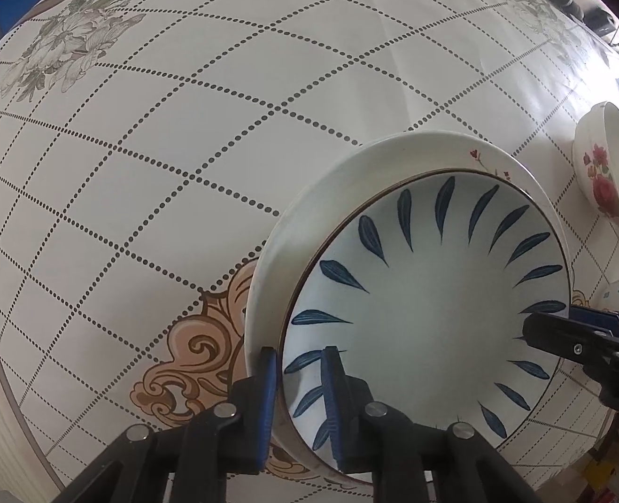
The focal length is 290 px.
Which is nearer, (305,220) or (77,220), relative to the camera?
(305,220)

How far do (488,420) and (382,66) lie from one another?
24.0cm

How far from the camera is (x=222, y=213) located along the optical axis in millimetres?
154

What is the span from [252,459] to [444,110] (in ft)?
0.68

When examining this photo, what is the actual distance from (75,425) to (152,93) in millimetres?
272

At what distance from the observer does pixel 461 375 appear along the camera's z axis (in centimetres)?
14.5

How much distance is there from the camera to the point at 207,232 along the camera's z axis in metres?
0.15

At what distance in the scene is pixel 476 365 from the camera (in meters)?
0.14

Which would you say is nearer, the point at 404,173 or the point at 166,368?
the point at 404,173

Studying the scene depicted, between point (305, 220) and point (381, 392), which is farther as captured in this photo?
point (381, 392)

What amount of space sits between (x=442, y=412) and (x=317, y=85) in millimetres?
214

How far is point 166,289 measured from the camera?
15.4cm

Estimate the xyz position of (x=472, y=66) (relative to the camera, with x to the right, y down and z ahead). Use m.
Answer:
(0.124, -0.143, 0.160)

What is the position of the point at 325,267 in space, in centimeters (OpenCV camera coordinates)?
(0.7, 0.7, 11.9)

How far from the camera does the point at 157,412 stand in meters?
0.16

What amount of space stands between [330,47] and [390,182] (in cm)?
11.3

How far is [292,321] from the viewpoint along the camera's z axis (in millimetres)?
115

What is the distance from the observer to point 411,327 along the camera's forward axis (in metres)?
0.14

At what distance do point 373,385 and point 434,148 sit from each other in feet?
0.40

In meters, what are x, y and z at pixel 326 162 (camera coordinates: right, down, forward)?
(0.010, -0.050, 0.156)

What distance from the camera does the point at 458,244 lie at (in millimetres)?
135
